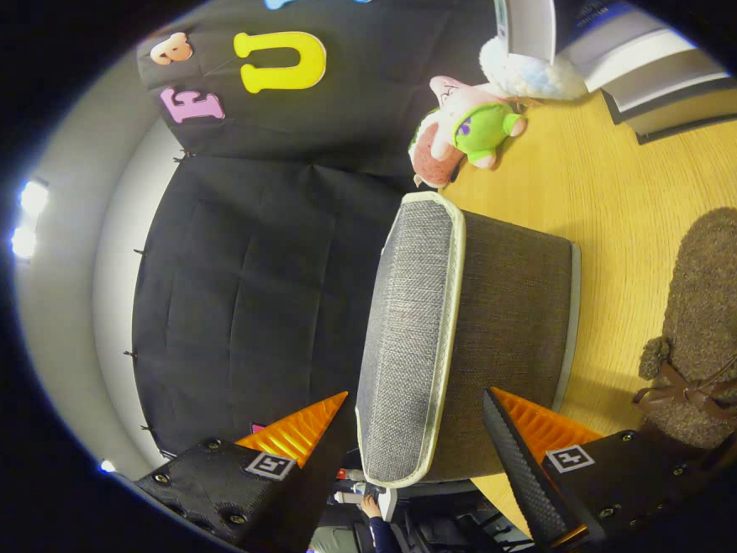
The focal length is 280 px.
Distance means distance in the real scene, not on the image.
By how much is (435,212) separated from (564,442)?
0.540 ft

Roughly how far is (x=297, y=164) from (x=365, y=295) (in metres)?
0.781

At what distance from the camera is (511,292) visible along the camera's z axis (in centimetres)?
18.9

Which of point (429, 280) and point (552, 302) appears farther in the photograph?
point (552, 302)

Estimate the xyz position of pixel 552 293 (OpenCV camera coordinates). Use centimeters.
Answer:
(15.3, 1.6, 19.3)

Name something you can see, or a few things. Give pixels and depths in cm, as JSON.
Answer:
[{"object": "counter", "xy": [626, 180], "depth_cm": 14.1}, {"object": "storage box", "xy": [465, 333], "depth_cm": 18.0}]

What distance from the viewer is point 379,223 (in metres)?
1.152

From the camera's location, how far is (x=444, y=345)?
0.149 metres

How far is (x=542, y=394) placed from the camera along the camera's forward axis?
178mm

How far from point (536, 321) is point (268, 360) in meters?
1.071

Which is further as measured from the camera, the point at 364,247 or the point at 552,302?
the point at 364,247

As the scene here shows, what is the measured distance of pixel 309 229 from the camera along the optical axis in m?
1.155

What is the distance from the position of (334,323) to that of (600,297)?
3.261ft

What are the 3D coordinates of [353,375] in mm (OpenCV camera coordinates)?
(-73, 454, 1050)

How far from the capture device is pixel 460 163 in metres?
0.603

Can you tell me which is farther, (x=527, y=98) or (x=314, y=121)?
(x=314, y=121)

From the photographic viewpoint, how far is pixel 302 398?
3.334 feet

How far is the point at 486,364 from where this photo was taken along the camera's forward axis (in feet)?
0.582
